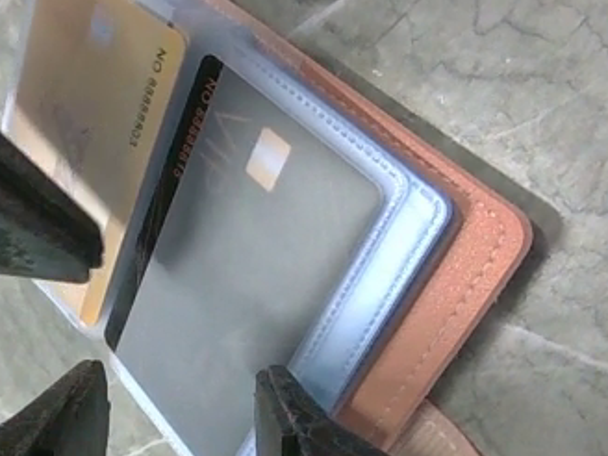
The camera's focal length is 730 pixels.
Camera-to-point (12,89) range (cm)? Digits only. 20.7
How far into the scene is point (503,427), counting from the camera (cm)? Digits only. 13.2
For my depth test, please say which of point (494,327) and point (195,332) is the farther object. point (195,332)
